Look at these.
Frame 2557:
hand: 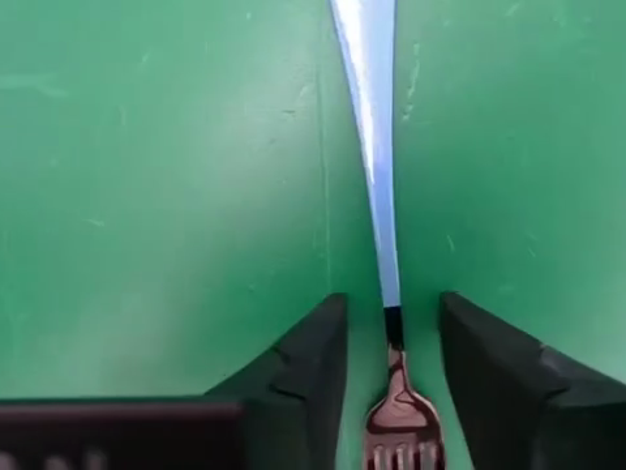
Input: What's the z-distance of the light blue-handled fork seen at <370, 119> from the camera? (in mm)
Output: 103
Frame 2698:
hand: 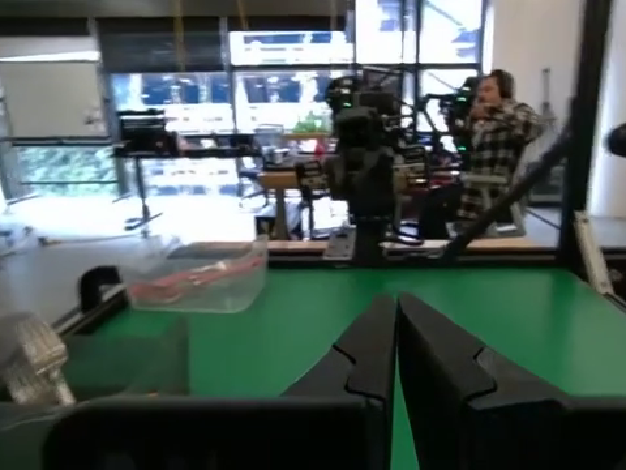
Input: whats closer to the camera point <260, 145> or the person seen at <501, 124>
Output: person seen at <501, 124>
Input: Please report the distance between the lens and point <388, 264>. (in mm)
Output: 756
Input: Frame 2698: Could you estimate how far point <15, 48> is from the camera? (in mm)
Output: 4142
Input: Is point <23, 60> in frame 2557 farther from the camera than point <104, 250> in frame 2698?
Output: no
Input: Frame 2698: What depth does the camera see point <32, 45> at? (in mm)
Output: 4128
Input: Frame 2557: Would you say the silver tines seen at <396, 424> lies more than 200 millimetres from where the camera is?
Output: no
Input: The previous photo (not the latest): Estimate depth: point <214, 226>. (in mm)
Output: 115
